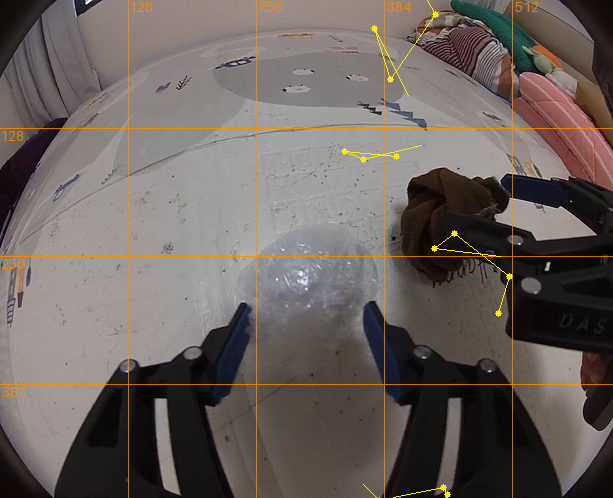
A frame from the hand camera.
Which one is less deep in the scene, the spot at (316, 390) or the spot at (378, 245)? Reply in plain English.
Closer: the spot at (316, 390)
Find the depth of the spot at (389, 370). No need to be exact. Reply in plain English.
Depth: 3 inches.
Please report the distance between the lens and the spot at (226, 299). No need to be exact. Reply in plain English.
Roughly 6 inches from the viewpoint.
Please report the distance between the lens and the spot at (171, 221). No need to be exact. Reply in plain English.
It's roughly 7 inches from the lens.
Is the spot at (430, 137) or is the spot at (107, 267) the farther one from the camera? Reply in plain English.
The spot at (430, 137) sits farther back.
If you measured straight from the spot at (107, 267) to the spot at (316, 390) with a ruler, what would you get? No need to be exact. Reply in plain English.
They're about 8 inches apart.
